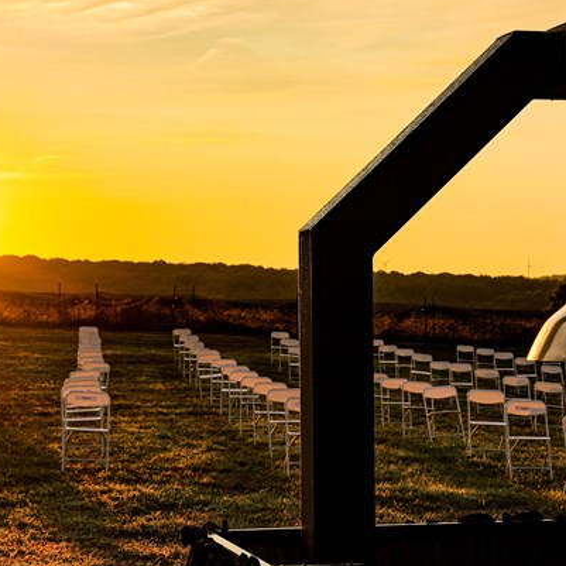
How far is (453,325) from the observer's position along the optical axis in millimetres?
37240

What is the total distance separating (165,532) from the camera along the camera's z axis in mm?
10529

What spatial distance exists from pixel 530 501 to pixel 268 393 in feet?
12.1

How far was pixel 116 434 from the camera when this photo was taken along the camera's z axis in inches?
681

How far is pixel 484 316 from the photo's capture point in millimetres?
38612

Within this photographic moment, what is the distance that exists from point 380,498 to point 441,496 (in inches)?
26.7

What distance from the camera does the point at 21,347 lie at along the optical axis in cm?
3485

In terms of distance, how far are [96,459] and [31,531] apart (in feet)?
13.1

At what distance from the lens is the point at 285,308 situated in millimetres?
45220

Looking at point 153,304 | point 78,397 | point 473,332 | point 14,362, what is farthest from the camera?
point 153,304

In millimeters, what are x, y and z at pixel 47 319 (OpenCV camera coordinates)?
(-8388, 1310, 44701)

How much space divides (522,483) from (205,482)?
3.47m

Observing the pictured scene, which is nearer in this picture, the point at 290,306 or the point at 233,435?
the point at 233,435

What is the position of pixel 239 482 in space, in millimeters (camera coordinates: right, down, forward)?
(-470, 2136, 13392)

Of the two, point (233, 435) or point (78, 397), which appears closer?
point (78, 397)

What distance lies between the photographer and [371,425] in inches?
159

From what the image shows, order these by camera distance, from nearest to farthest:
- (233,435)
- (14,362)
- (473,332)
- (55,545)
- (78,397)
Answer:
(55,545)
(78,397)
(233,435)
(14,362)
(473,332)

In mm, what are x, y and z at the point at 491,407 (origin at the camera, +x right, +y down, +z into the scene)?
(3776, 2245, 22561)

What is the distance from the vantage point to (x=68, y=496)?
40.5ft

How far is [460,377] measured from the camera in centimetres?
2751

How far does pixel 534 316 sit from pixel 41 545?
27.4 metres

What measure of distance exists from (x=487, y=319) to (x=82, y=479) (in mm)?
25144

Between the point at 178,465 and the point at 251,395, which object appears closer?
the point at 178,465
